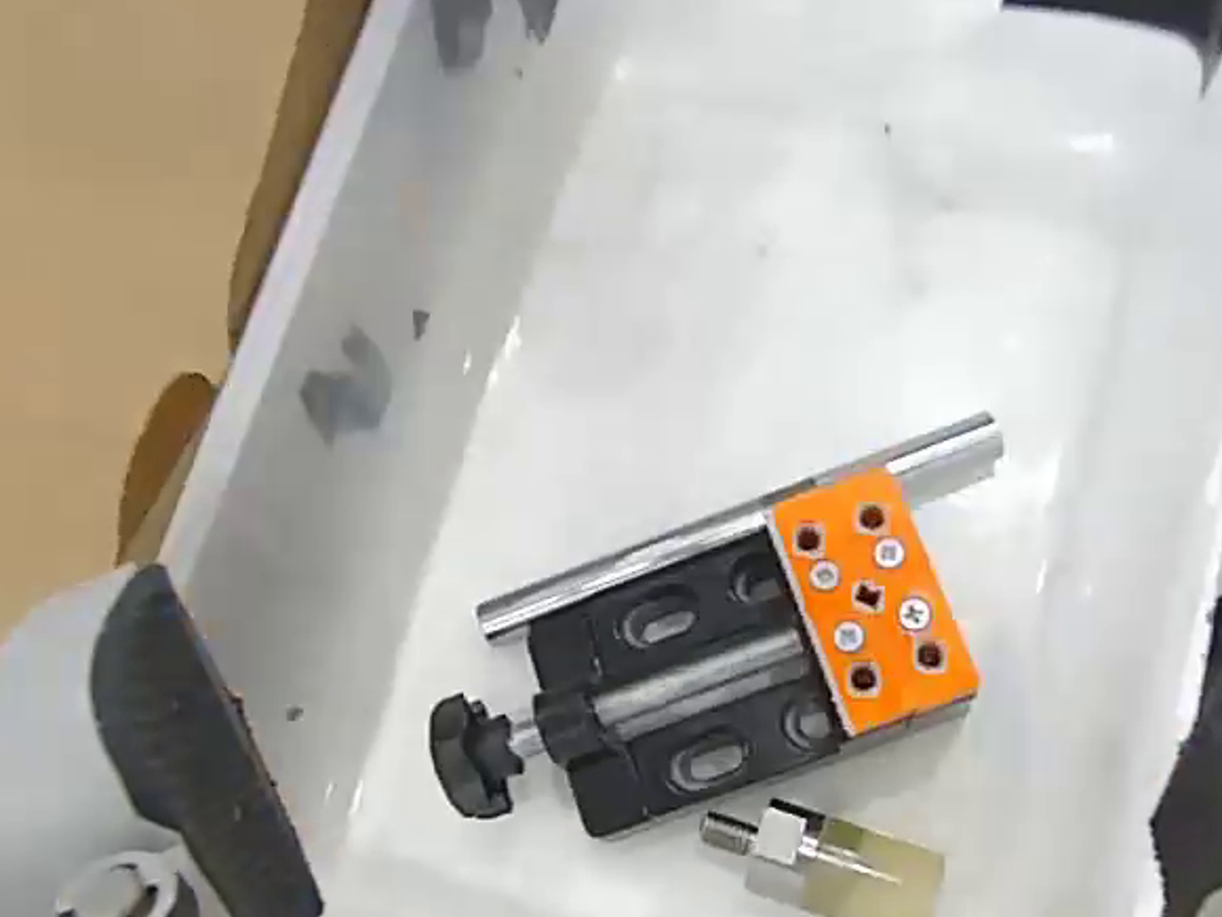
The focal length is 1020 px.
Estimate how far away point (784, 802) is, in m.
0.271
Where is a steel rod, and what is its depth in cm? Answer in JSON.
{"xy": [736, 528], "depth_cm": 27.8}
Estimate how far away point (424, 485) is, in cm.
29.4
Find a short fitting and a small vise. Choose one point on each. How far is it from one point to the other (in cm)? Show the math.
Short fitting: pixel (826, 863), depth ≈ 26.6 cm
Small vise: pixel (736, 667), depth ≈ 26.1 cm
Difference in the image plane ≈ 5.7 cm
Depth difference = 26.6 − 26.1 = 0.5 cm
Distance = √(difference in the image plane² + depth difference²) = √(5.7² + 0.5²) = 5.7 cm
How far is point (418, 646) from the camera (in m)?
0.293
